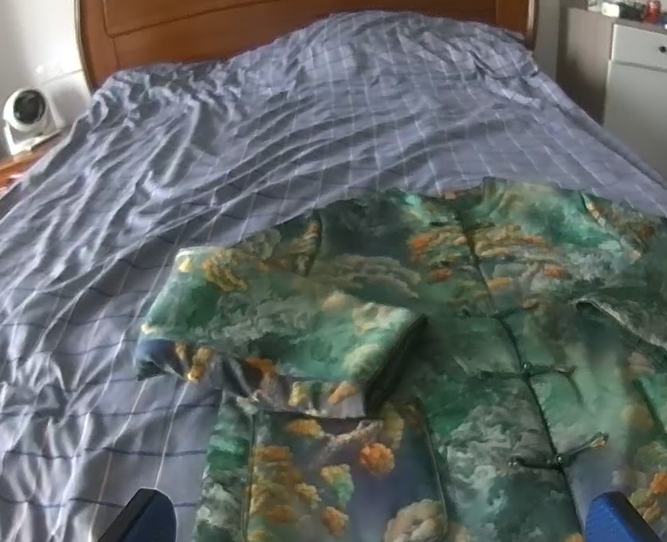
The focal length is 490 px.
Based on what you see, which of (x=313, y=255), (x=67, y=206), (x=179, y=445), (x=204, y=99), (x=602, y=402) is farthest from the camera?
(x=204, y=99)

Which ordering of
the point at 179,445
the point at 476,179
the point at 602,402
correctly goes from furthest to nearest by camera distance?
the point at 476,179 > the point at 179,445 > the point at 602,402

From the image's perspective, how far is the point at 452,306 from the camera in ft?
1.61

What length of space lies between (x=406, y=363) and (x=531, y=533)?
0.19m

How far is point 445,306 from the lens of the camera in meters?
0.49

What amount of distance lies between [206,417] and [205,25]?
1.75 m

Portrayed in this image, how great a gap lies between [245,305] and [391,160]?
1.636 ft

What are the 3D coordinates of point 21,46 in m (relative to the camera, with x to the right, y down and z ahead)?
(-1.493, -1.139, 1.832)

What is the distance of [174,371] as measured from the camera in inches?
15.78

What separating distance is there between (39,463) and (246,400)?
0.22 metres

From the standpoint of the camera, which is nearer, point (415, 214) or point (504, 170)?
point (415, 214)

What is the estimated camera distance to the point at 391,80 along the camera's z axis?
139.8cm

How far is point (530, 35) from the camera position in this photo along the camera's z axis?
5.582 feet

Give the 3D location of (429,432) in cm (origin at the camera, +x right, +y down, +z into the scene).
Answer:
(7.2, 12.0, 35.0)

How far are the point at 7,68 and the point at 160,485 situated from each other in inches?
96.07

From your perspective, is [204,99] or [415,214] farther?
[204,99]

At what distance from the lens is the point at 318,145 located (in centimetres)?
98.0

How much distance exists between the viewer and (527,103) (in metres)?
1.19

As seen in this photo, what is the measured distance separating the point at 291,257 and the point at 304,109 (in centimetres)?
80.2

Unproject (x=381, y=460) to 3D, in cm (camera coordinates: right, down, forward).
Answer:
(3.3, 13.5, 33.1)

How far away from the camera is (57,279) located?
2.079 feet

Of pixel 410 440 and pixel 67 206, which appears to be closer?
pixel 410 440

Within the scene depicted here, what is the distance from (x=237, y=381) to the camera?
39.2 cm
